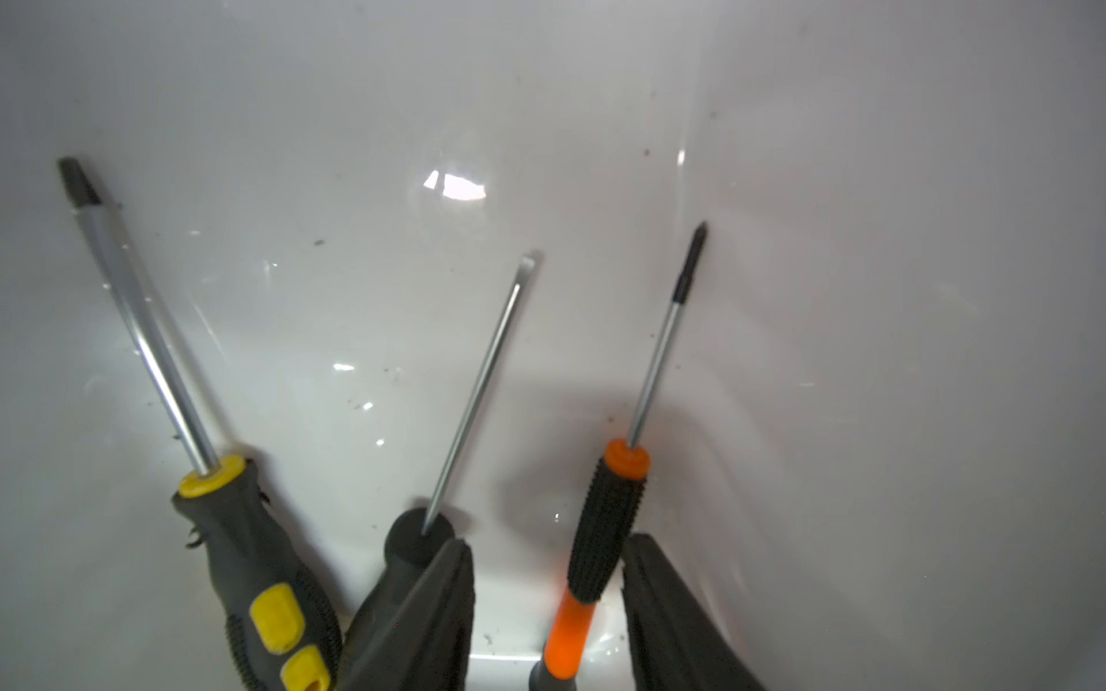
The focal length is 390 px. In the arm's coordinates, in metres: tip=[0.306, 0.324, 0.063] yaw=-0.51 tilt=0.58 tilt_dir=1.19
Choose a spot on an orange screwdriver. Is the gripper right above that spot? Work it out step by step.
Orange screwdriver: pixel (603, 539)
Spot straight below the gripper: (555, 524)
Error right in the image ≈ 0.014 m
Error up in the image ≈ 0.001 m
Image right, in the arm's axes = (cos(yaw), sin(yaw)) = (cos(-0.51), sin(-0.51)) = (0.873, -0.488)
Image up, in the arm's axes = (-sin(yaw), cos(yaw)) = (0.488, 0.873)
Move = error right × image right + error up × image up = 0.014 × (0.873, -0.488) + 0.001 × (0.488, 0.873) = (0.013, -0.006) m
Goal = tip + move = (0.306, 0.324) + (0.013, -0.006) = (0.319, 0.318) m
Distance to move = √(0.013² + (-0.006)²) = 0.014 m
Lined up (within 0.02 m)? 0.014 < 0.02, so yes
